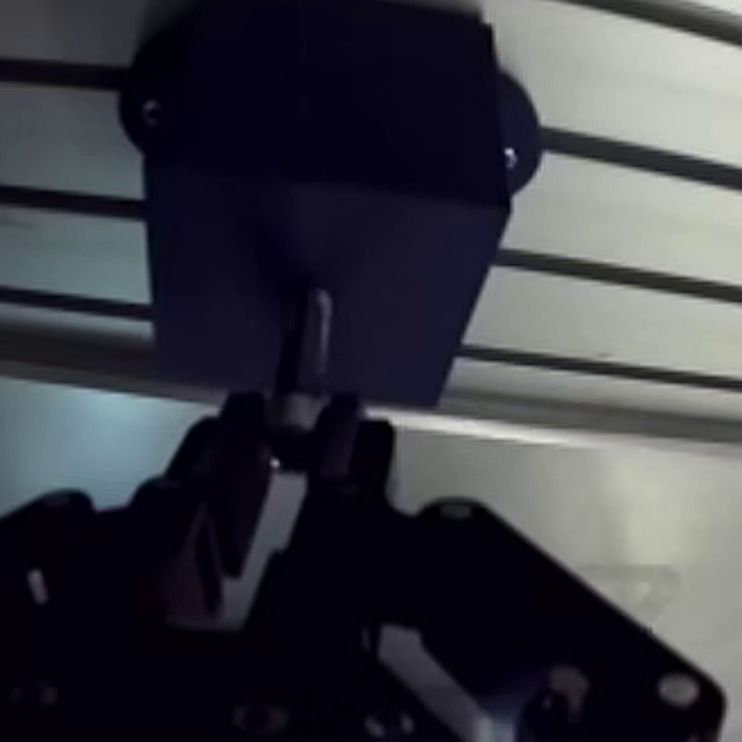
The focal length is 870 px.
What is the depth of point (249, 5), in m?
0.197
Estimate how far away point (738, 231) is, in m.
0.278
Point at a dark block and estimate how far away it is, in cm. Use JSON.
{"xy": [325, 170], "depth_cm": 16.9}
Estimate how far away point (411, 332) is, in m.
0.201
